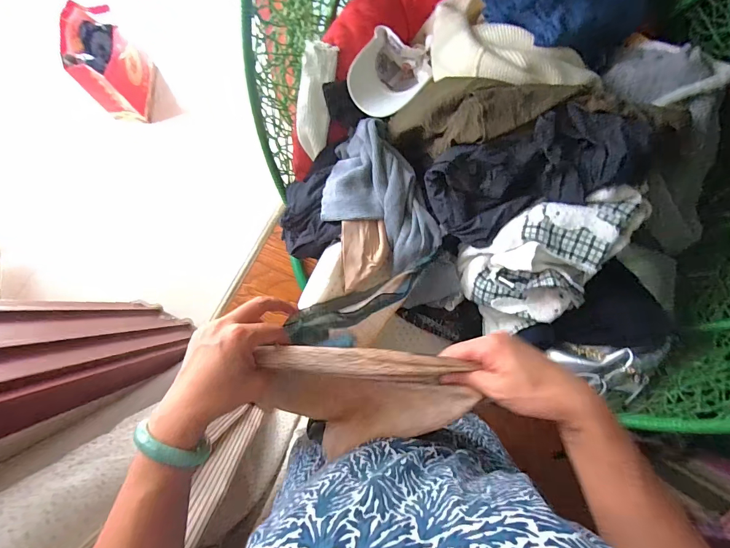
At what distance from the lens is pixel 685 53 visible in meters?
0.680

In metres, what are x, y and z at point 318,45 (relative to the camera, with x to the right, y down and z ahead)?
(-0.101, -0.498, 0.792)

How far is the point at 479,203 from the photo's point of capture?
73.1 centimetres

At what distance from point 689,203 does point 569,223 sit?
1.115ft

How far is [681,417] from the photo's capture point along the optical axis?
2.068 ft

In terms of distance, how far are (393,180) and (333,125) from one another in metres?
0.228

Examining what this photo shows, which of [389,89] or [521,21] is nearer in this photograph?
[521,21]

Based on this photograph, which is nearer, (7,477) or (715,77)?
(7,477)

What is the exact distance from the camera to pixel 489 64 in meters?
0.686

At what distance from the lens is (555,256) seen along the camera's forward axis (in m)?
0.680

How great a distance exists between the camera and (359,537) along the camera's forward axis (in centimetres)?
23.4

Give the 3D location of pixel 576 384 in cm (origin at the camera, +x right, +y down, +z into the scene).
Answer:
(18.6, 9.7, 31.9)

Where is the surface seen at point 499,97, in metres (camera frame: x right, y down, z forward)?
(0.251, -0.329, 0.678)

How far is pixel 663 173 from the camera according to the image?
2.520 ft

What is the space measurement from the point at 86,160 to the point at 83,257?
0.514 metres

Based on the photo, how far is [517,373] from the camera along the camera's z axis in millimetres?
316

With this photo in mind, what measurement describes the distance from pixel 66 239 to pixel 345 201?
1.264 metres

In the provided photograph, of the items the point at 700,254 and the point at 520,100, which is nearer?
the point at 520,100

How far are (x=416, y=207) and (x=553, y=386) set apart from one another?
51.6 cm

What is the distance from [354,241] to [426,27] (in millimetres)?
538

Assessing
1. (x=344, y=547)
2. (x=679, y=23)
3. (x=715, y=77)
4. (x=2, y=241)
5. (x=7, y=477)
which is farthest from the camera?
(x=2, y=241)

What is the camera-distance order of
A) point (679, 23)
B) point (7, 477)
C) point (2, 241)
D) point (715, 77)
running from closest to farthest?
point (7, 477) → point (715, 77) → point (679, 23) → point (2, 241)

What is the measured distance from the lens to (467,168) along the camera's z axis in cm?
71.6
